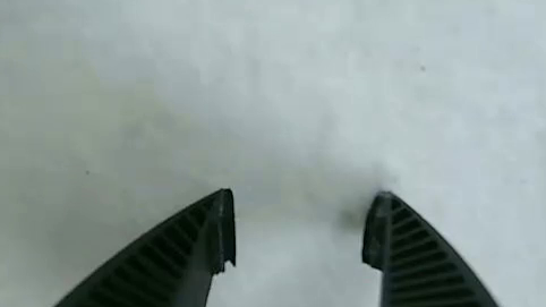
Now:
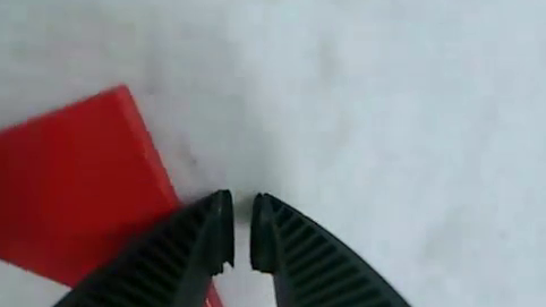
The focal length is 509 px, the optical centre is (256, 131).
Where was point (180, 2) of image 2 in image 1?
out of view
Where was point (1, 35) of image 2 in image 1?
out of view
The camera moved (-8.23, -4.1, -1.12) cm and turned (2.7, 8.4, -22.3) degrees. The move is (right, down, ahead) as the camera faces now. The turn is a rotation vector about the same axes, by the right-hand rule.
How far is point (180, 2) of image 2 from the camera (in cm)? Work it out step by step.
Same point in image 1: out of view, so can't triangulate
Depth by eye ≈ 10.9 cm
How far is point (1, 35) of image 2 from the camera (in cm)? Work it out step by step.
Same point in image 1: out of view, so can't triangulate
Depth by eye ≈ 11.1 cm
